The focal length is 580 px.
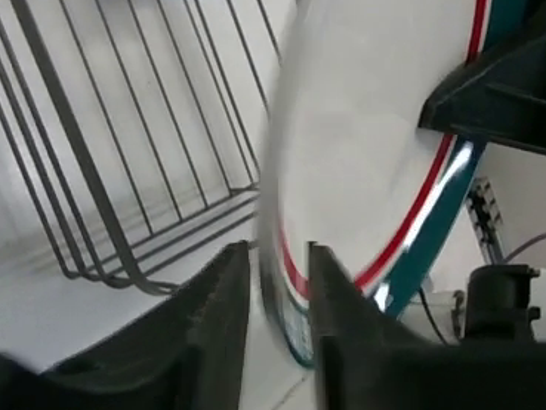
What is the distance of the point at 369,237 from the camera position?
0.782 ft

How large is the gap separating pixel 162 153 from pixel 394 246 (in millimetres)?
261

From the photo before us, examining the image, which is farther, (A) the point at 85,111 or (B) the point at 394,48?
(A) the point at 85,111

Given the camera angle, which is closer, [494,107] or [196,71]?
[494,107]

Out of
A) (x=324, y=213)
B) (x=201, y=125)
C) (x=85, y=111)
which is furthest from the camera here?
(x=201, y=125)

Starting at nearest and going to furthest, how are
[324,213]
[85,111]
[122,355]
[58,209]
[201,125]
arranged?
[122,355] → [324,213] → [58,209] → [85,111] → [201,125]

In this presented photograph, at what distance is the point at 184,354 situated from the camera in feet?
0.270

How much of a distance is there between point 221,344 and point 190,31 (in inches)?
17.55

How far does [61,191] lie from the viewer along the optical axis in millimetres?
391

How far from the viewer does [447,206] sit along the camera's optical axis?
275mm

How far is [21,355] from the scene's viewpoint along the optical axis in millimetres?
351

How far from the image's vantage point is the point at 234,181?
0.527 metres

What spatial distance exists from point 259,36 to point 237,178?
0.545 feet

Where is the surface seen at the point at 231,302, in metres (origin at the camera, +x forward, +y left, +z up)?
(0.129, 0.009, -0.021)

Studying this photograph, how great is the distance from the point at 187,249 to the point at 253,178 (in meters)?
0.113

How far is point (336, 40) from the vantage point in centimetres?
18.4

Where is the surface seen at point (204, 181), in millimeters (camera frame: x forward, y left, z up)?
(497, 58, 21)

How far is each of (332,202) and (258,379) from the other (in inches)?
13.06

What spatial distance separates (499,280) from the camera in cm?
59.6

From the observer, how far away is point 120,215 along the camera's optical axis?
0.425m

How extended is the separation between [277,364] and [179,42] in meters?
0.299

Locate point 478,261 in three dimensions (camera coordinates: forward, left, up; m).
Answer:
(0.924, -0.333, -0.091)

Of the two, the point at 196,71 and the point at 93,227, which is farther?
the point at 196,71
